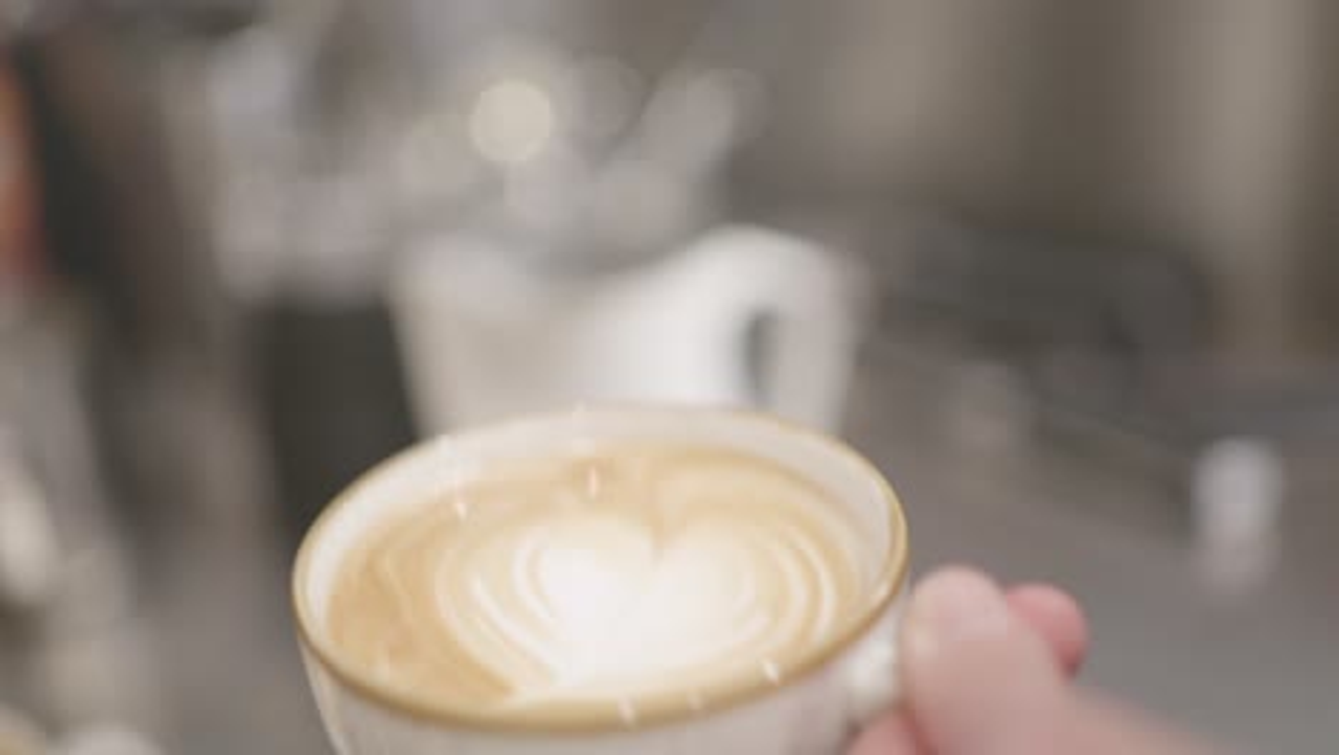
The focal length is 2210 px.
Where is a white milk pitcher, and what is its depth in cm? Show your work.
Pixel: (628, 330)
Opposite edges: (399, 336), (856, 324)
Apparent size = √((856 - 399)² + (336 - 324)²) = 457 px
Real size ≈ 12.5 cm
Depth = focal length × real size / apparent size = 2210 × 12.5 / 457 = 60.4 cm
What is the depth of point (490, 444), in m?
0.317
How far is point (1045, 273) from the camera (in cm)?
65.0
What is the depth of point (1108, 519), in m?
0.556
